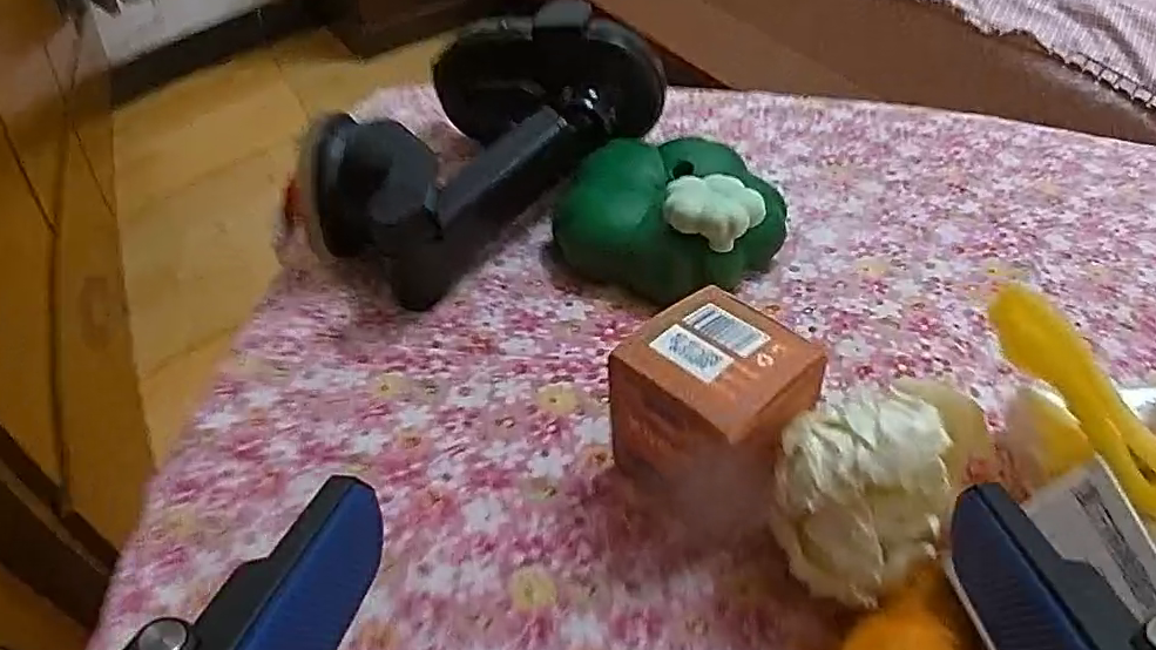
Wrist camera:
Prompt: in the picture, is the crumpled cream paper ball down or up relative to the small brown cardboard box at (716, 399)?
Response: down

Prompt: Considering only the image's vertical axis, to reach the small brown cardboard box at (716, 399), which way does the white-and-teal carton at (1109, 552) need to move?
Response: up

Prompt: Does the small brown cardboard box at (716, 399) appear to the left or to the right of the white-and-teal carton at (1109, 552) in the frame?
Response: left

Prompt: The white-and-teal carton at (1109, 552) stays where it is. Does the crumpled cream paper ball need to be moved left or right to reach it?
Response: right

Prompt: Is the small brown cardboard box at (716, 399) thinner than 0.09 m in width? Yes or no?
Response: Yes.

